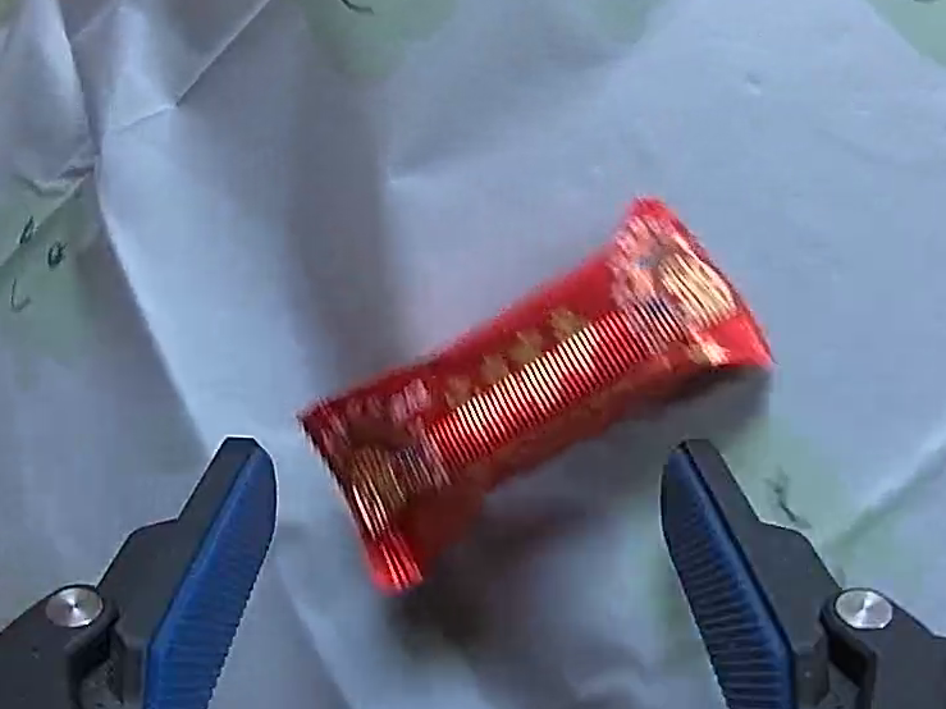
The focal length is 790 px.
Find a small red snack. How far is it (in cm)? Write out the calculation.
Pixel: (416, 443)
Opposite edges: (348, 503), (718, 272)
Apparent size = sqrt((718 - 348)^2 + (503 - 272)^2) = 436 px
True size: about 7.7 cm
Distance from the camera = focal length * true size / apparent size = 790 * 7.7 / 436 = 14.0 cm
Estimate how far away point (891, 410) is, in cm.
12.6
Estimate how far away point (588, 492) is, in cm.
13.7
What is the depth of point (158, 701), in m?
0.07
